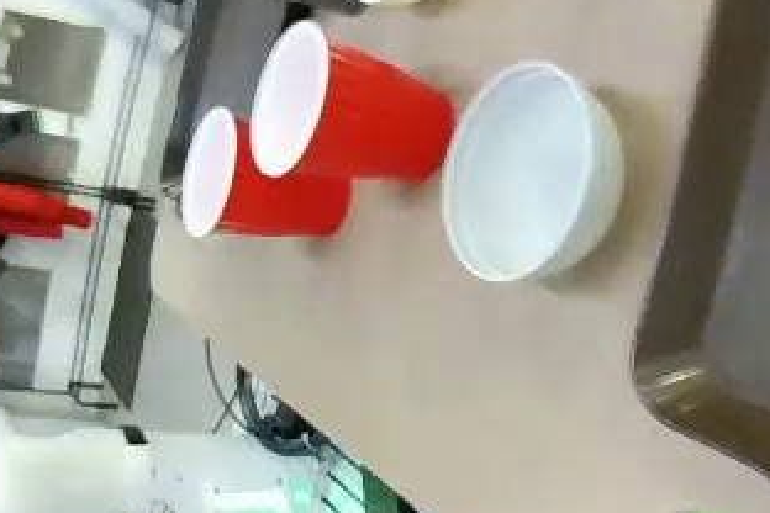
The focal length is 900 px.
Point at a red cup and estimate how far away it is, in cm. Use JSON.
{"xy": [336, 112], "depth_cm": 51.3}
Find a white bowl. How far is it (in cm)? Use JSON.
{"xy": [534, 168], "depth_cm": 47.4}
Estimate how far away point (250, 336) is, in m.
0.815
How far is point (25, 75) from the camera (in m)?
3.581
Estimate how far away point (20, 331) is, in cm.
387.9
